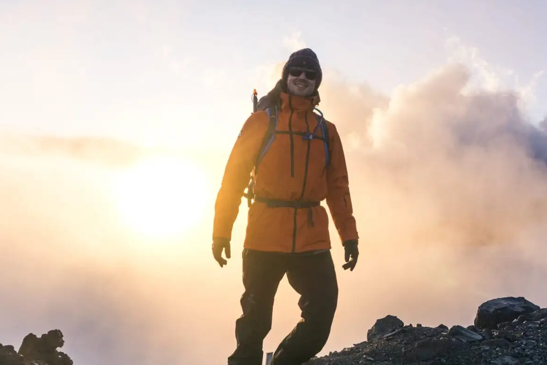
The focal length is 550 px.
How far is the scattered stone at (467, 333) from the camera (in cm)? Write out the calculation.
Endpoints: (451, 327), (482, 340)
Physical size ≈ 36.4 cm
Apparent size = √((482 − 451)² + (340 − 327)²) = 34 px
Distance from the camera = focal length × physical size / apparent size = 550 × 36.4 / 34 = 588.8 cm
